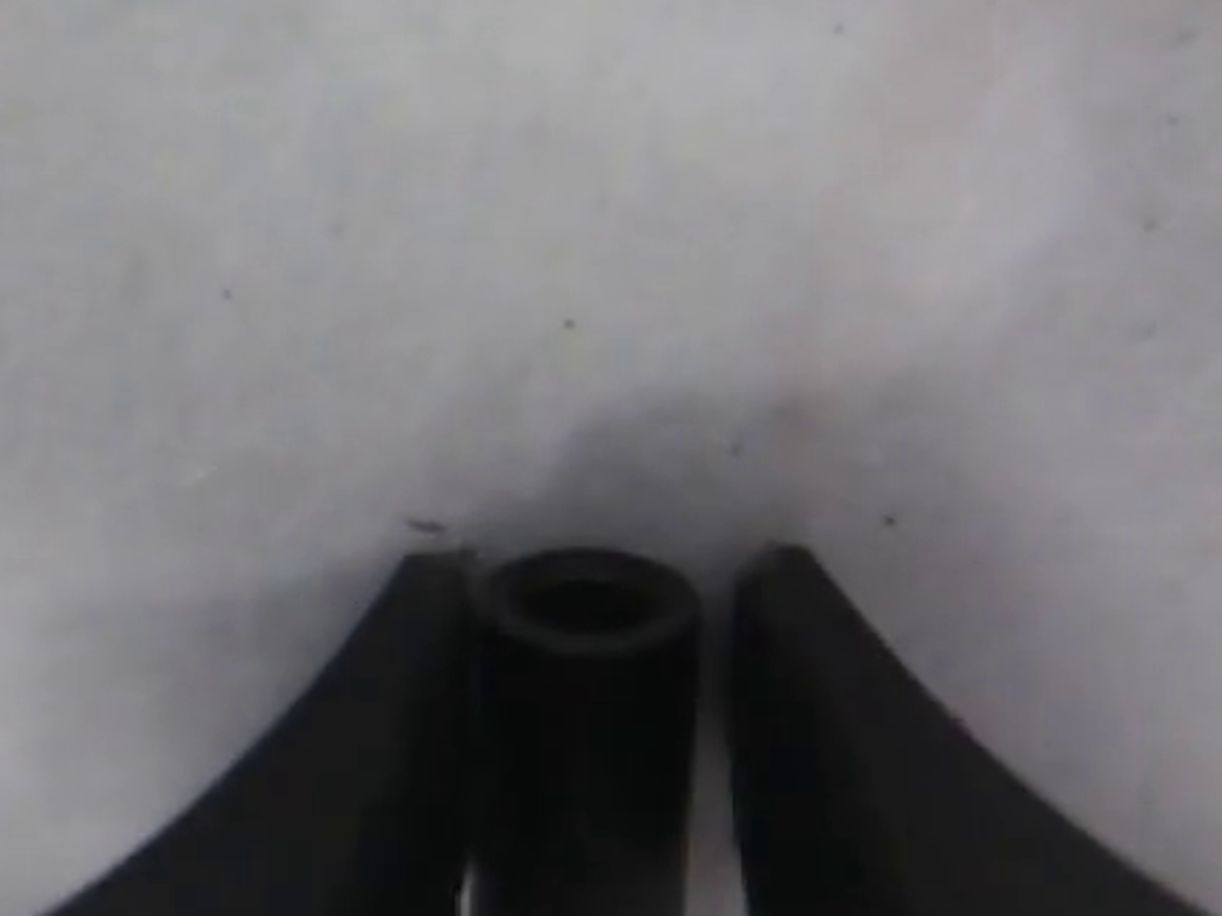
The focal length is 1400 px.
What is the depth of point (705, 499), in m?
0.12
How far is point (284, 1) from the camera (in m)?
0.11
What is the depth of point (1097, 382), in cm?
12.2
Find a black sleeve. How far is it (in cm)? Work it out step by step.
Position in the image: (579, 782)
Edge pixels: (475, 782), (690, 787)
Size in the image = √((690 - 475)² + (787 - 782)²) = 215 px
Real size ≈ 1.7 cm
Distance from the camera = focal length · real size / size in the image = 1400 · 1.7 / 215 = 11.1 cm
